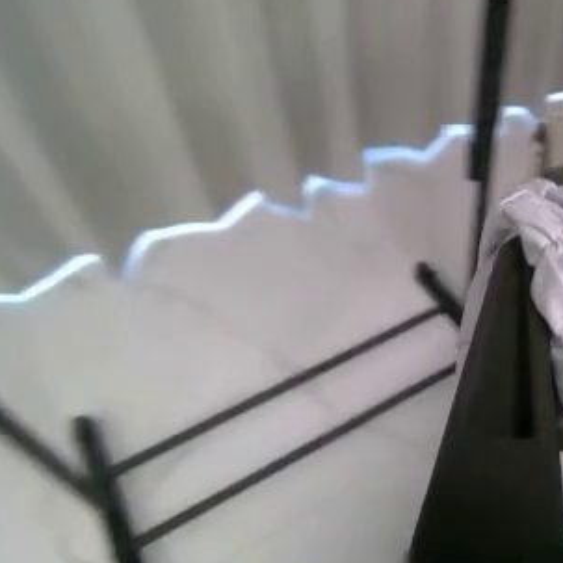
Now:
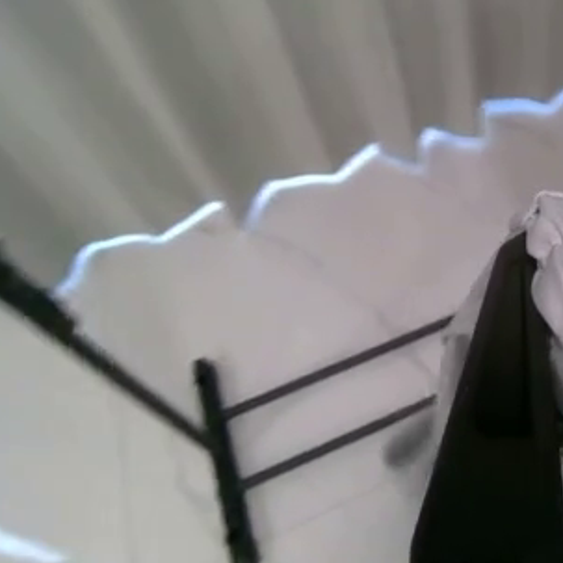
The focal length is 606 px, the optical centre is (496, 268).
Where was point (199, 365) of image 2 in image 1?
[80, 422]
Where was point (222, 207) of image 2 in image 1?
[95, 259]
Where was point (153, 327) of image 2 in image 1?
[19, 391]
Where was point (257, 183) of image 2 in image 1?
[133, 233]
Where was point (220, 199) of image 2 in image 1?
[92, 252]
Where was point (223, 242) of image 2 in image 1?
[97, 295]
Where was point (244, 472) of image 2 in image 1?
[138, 529]
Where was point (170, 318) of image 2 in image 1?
[39, 379]
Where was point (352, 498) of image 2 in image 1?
[261, 539]
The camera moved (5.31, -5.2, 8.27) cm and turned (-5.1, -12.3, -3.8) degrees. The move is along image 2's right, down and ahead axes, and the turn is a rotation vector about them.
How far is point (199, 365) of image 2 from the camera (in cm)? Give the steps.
Same point in image 1: (80, 422)
Lens distortion: too large to triangulate
Estimated depth ≈ 113.3 cm
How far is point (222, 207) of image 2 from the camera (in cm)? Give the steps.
Same point in image 1: (95, 259)
Lens distortion: too large to triangulate
Estimated depth ≈ 131.3 cm
